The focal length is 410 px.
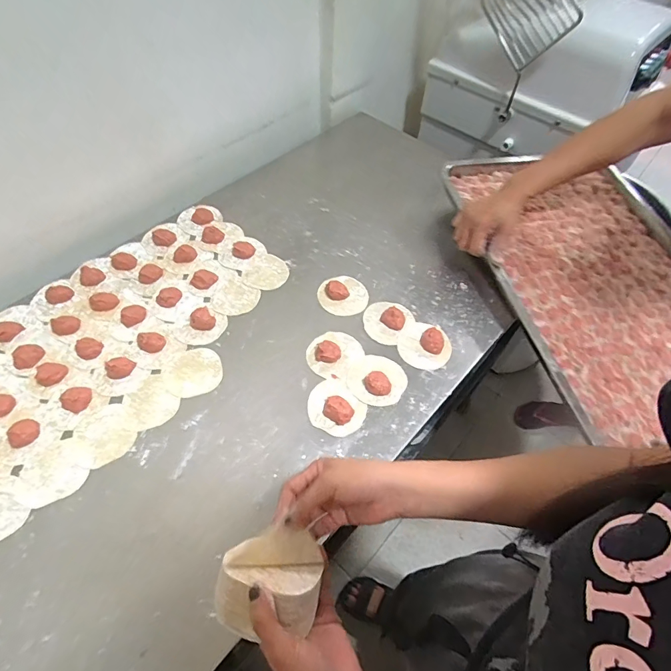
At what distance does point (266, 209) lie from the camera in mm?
791

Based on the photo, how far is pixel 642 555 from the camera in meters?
0.18

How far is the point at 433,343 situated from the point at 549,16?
2.230ft

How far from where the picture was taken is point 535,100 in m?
0.89

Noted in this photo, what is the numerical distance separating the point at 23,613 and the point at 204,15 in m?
0.93

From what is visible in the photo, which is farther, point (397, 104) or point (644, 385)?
point (397, 104)

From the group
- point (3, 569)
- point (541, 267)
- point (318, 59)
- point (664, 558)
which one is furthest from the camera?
point (318, 59)

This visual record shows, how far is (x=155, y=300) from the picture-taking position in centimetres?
65.9

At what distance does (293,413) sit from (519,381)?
1131mm

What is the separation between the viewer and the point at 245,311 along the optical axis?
65.9cm

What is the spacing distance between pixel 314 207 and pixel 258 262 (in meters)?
0.18

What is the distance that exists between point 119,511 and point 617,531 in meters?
0.50

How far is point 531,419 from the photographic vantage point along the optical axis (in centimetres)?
138.7

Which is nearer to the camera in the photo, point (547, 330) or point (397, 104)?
point (547, 330)

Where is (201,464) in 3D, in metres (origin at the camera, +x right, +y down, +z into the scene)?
(-0.171, 0.165, 0.524)

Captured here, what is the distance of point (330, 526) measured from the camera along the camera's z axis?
0.41 metres

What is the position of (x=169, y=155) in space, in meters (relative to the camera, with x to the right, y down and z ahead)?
(-0.327, -0.354, 0.807)

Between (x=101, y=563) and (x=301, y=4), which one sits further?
(x=301, y=4)

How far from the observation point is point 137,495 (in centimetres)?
49.8

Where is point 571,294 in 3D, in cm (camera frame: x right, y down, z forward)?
(38.2, -6.6, 66.3)

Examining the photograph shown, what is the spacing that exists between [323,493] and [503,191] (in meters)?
0.53

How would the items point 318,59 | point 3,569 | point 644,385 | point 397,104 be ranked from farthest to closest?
point 397,104 > point 318,59 > point 644,385 > point 3,569

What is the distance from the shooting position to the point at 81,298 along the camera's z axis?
0.66 meters
